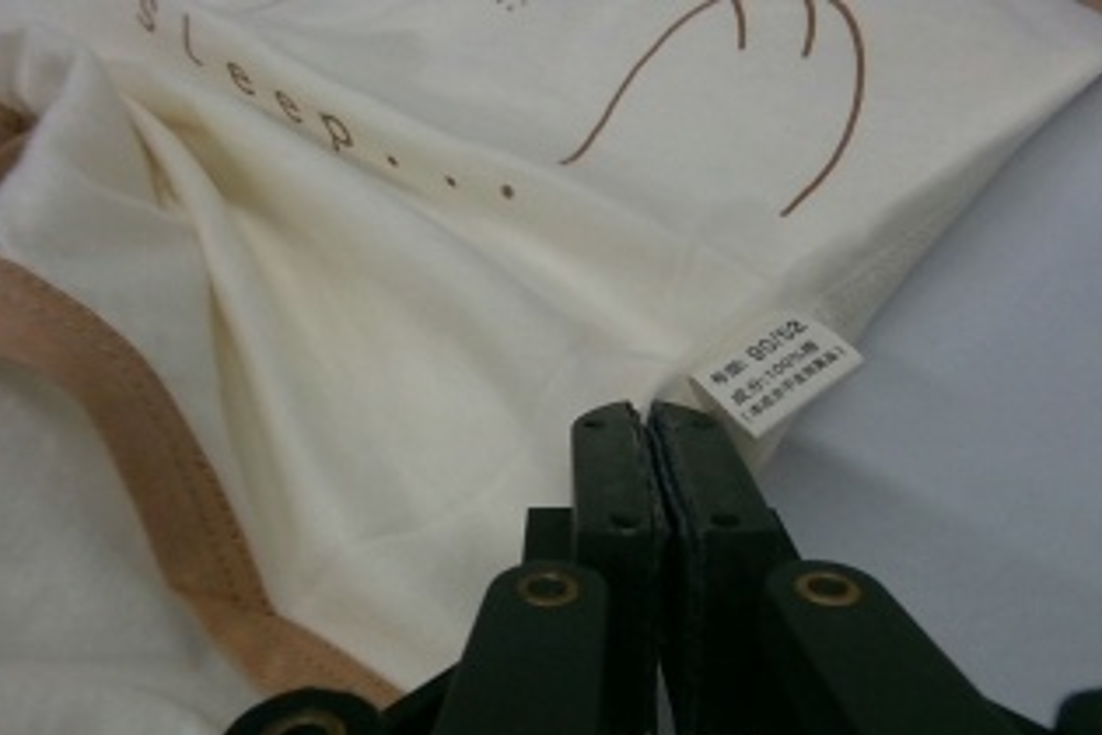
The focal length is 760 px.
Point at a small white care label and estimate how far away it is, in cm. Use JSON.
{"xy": [785, 358], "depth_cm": 9.8}
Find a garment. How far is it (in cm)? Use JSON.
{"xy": [386, 229], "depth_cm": 13.3}
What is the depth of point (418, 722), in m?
0.061
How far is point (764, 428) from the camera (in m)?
0.093
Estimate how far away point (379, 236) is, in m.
0.133
